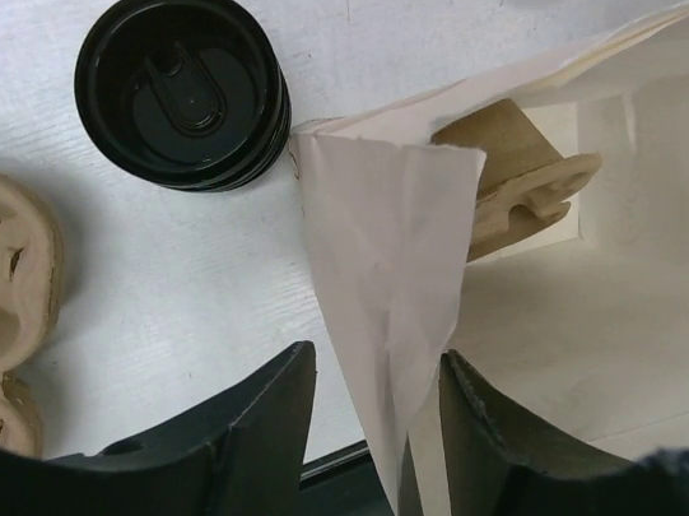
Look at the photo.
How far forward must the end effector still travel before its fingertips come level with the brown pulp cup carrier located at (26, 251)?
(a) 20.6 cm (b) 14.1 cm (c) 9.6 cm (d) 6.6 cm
(c)
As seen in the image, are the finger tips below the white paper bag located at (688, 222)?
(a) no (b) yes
(b)
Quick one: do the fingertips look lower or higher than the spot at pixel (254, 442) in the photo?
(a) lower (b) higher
(b)
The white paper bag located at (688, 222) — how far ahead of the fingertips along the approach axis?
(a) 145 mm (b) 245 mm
(a)
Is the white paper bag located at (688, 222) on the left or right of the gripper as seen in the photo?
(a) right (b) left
(a)
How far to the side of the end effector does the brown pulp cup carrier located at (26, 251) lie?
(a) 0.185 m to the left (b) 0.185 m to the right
(a)
